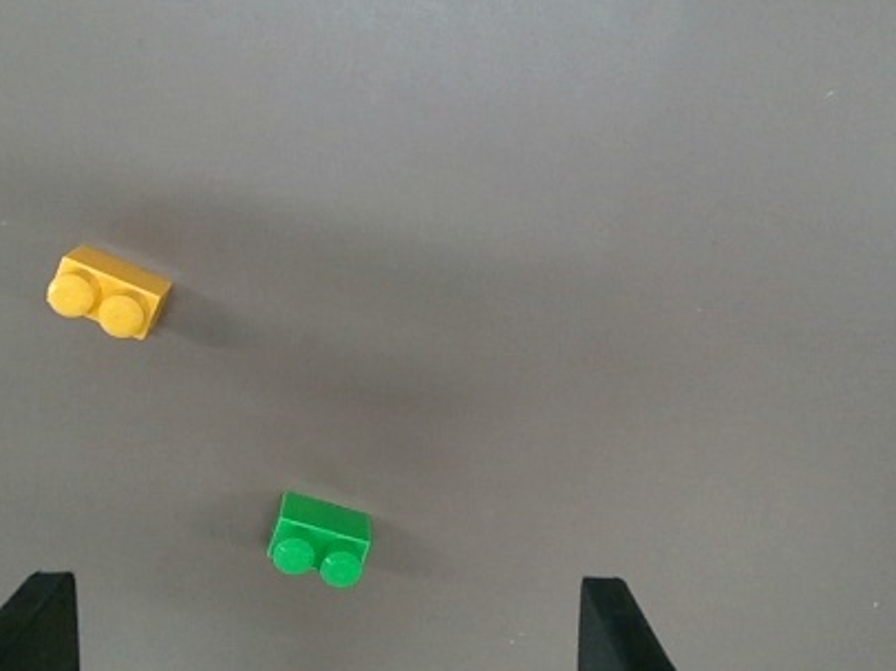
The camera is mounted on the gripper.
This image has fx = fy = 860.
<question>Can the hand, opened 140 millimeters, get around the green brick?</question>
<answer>Yes.</answer>
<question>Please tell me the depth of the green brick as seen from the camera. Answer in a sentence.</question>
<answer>The image puts the green brick at a depth of 561 millimeters.</answer>
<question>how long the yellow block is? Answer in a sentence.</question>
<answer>Measured end to end, the yellow block is approximately 64 millimeters.</answer>
